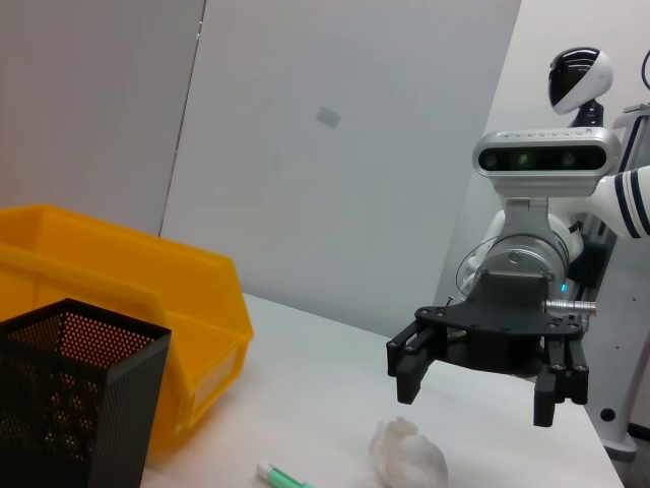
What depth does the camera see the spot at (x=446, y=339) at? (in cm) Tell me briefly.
From where the picture was taken, the spot at (x=446, y=339) is about 40.7 centimeters away.
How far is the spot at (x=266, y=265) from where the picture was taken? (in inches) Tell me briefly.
The distance from the camera to the spot at (x=266, y=265) is 34.2 inches.
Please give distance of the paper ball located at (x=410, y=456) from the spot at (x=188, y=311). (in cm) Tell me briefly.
Between the paper ball located at (x=410, y=456) and the spot at (x=188, y=311), the distance is 21.9 centimeters.
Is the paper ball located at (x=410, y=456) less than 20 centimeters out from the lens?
no
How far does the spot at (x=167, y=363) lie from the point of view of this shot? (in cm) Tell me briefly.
The z-distance from the camera to the spot at (x=167, y=363) is 39.3 centimeters.
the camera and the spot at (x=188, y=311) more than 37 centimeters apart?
yes
